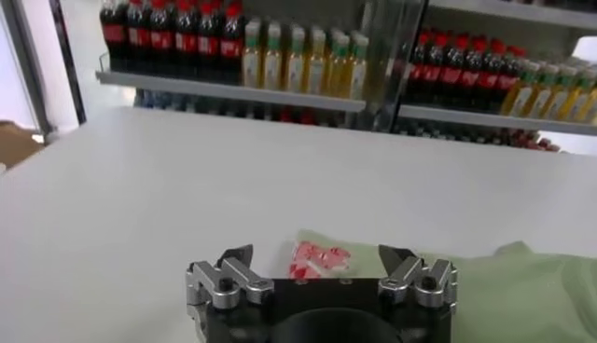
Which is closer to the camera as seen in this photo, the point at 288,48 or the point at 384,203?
the point at 384,203

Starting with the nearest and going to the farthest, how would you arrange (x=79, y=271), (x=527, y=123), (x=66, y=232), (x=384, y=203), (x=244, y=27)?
1. (x=79, y=271)
2. (x=66, y=232)
3. (x=384, y=203)
4. (x=244, y=27)
5. (x=527, y=123)

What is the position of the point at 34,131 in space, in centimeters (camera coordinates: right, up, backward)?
(-149.0, 25.1, -171.5)

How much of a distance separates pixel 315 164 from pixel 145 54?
787mm

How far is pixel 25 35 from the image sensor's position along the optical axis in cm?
145.6

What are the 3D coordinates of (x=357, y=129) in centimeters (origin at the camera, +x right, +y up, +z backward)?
(21.9, 17.6, -114.6)

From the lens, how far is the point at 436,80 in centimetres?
106.8

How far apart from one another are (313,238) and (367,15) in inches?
45.85

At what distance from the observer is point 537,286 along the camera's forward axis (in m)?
0.298

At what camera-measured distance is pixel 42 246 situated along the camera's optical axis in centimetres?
28.1

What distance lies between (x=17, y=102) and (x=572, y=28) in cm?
273.1

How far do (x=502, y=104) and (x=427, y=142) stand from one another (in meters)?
0.748

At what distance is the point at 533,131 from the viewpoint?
1.402 meters

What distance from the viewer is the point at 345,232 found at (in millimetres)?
352

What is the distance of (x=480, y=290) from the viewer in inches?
11.39

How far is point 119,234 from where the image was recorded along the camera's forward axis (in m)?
0.306

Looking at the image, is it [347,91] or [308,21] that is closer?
[347,91]

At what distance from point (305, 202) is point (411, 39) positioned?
2.337 ft

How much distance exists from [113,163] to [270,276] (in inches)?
11.00

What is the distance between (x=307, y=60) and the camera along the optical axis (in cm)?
100.7

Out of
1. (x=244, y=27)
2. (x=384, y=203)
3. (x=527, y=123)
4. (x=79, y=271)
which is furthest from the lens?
(x=527, y=123)

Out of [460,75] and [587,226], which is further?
[460,75]

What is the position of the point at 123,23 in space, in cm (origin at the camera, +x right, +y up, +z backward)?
(-52.6, 45.8, -91.5)
